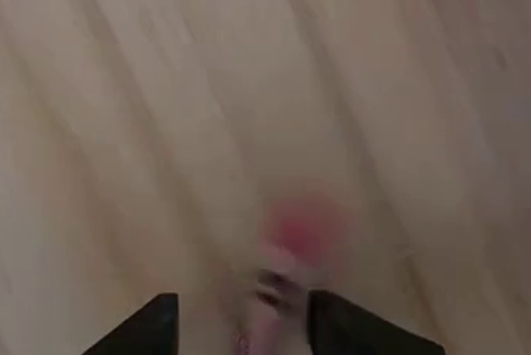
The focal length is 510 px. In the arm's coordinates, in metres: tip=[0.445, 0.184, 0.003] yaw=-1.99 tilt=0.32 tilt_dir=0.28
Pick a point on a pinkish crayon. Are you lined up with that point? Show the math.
Pinkish crayon: pixel (288, 241)
Spot straight below the gripper: (256, 317)
Error right in the picture ≈ 0.006 m
Error up in the picture ≈ 0.018 m
Picture right, in the arm's axes = (cos(yaw), sin(yaw)) = (cos(-1.99), sin(-1.99)) = (-0.407, -0.913)
Picture up, in the arm's axes = (-sin(yaw), cos(yaw)) = (0.913, -0.407)
Move = error right · picture right + error up · picture up = 0.006 · (-0.407, -0.913) + 0.018 · (0.913, -0.407) = (0.014, -0.013) m
New position = tip + move = (0.445, 0.184) + (0.014, -0.013) = (0.459, 0.171) m
Distance to move = √(0.014² + (-0.013)²) = 0.019 m
Lined up (within 0.02 m)? 0.019 < 0.02, so yes
